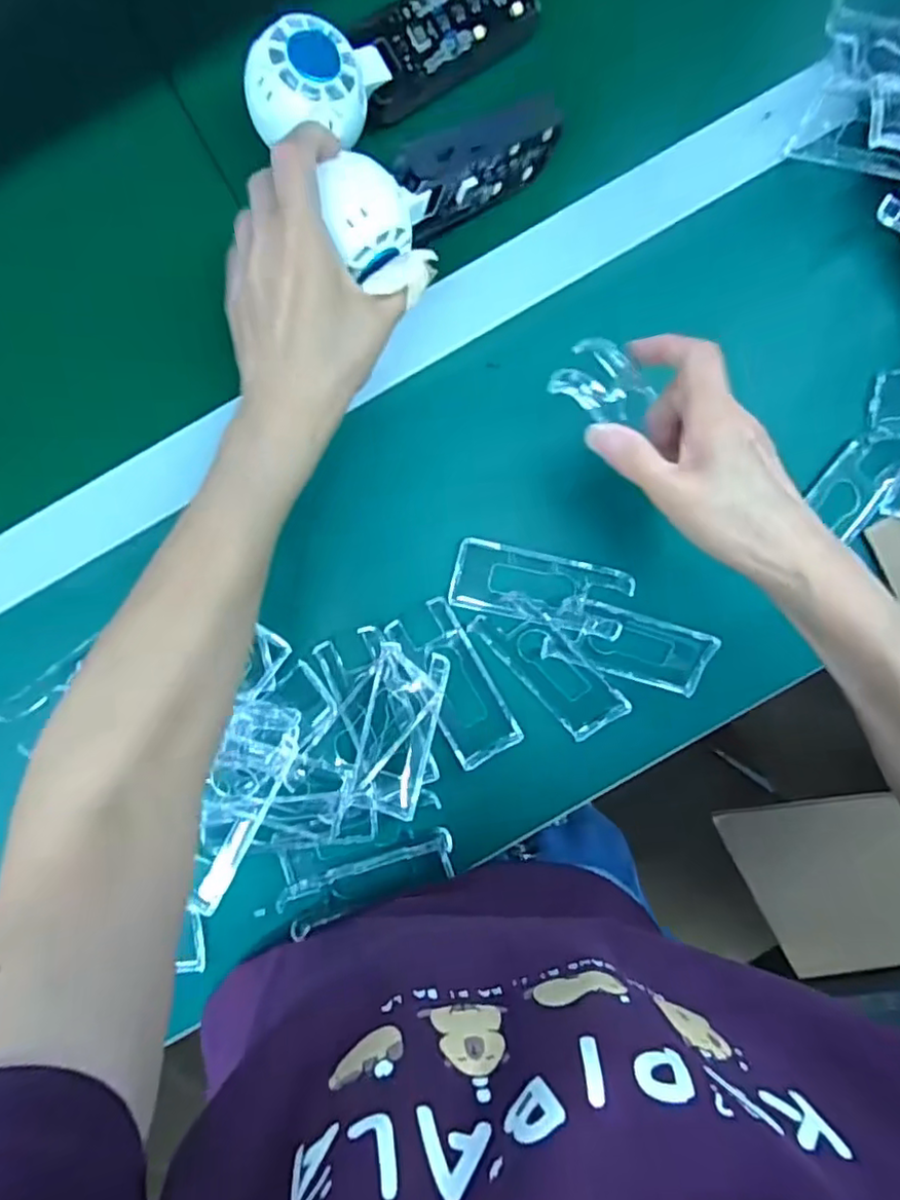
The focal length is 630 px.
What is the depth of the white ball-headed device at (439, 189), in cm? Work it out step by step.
Endpoints: (320, 195), (562, 129)
True size ≈ 13.4 cm
Size in pixels = √((562 - 320)² + (195 - 129)²) = 251 px
Depth = focal length × true size / size in pixels = 630 × 13.4 / 251 = 33.6 cm
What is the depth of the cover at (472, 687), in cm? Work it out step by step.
Endpoints: (427, 603), (510, 748)
True size ≈ 10.7 cm
Size in pixels = √((510 - 427)² + (748 - 603)²) = 167 px
Depth = focal length × true size / size in pixels = 630 × 10.7 / 167 = 40.4 cm
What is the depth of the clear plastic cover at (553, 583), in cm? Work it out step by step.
Endpoints: (456, 555), (634, 595)
True size ≈ 11.4 cm
Size in pixels = √((634 - 456)² + (595 - 555)²) = 182 px
Depth = focal length × true size / size in pixels = 630 × 11.4 / 182 = 39.5 cm
